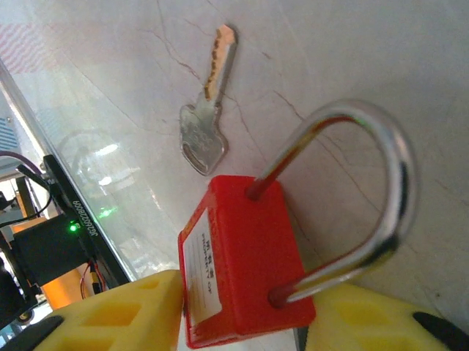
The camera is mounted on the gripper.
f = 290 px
Is the small silver key within 2.2 cm of the gripper's line of approach?
A. No
B. Yes
=> A
In the direction the gripper is pointing, how far off is the small silver key?
A. 2.8 cm
B. 1.7 cm
=> A
If I wanted my jaws lined up with the steel shackle, how far would I slide sideways?
A. right 2.4 cm
B. left 2.4 cm
=> A
Please report the distance between the fingertips and the padlock.
A. 3.0 cm
B. 1.4 cm
=> A
